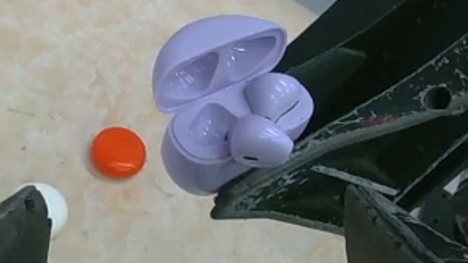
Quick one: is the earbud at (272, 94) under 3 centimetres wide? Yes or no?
yes
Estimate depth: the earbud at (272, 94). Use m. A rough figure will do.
0.18
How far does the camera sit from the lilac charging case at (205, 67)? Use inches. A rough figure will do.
7
